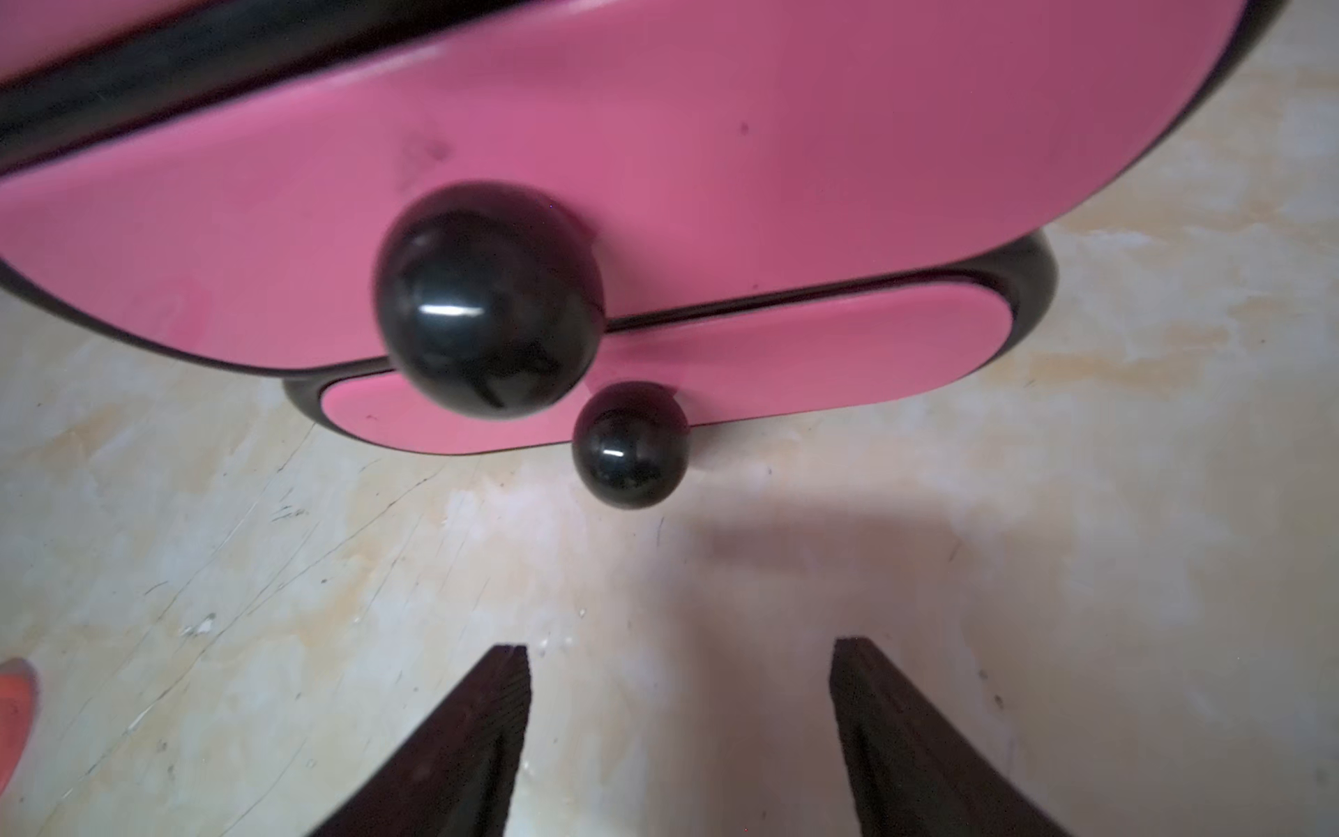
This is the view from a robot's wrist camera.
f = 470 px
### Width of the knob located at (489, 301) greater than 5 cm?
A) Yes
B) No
B

